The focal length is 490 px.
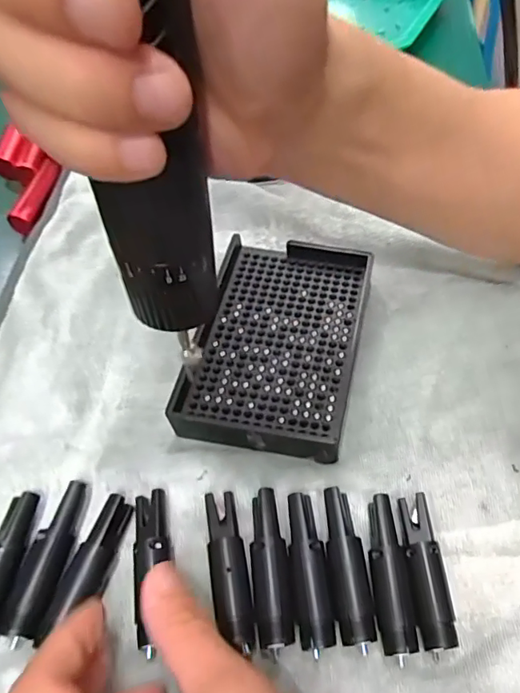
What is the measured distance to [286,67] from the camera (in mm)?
151

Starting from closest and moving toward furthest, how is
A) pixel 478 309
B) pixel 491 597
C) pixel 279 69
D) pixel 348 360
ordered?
pixel 279 69 → pixel 491 597 → pixel 348 360 → pixel 478 309

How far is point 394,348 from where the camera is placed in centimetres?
29.0

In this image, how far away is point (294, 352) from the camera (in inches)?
11.14

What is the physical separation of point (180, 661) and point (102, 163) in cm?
15.5

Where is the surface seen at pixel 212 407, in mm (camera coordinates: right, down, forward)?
(-24, 37, 266)

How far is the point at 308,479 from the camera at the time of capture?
241 millimetres

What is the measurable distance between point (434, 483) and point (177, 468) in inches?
5.27

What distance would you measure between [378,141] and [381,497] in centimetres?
15.0

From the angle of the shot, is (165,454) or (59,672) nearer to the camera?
(59,672)

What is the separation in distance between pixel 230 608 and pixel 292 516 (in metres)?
0.049

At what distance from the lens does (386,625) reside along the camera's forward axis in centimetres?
18.5

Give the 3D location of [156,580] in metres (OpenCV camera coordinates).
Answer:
(-0.040, 0.095, 0.184)

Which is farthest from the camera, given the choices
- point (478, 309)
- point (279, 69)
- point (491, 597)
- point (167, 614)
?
point (478, 309)

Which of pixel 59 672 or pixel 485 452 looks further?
pixel 485 452

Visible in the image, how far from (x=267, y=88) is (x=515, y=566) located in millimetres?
219

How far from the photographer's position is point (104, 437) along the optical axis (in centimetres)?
27.0

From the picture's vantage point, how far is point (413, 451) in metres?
0.249

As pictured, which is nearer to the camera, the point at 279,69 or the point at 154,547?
the point at 279,69

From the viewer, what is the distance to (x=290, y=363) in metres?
0.278

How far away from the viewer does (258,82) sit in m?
0.154

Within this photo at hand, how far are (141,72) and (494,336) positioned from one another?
240 mm

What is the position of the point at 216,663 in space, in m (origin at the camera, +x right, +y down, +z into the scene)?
(-0.015, 0.112, 0.154)
